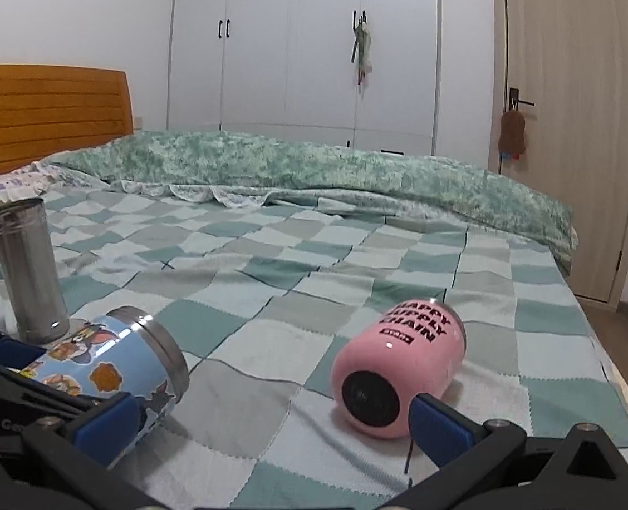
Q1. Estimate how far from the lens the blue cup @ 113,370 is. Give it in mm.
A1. 204 mm

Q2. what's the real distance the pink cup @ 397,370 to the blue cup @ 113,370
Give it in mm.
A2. 176 mm

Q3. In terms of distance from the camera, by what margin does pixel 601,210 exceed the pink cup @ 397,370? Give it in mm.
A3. 1588 mm

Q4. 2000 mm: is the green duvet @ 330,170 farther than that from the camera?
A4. no

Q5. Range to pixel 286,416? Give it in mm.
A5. 293 mm

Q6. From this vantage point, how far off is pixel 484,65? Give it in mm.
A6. 1902 mm

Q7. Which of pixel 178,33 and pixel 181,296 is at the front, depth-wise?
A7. pixel 181,296

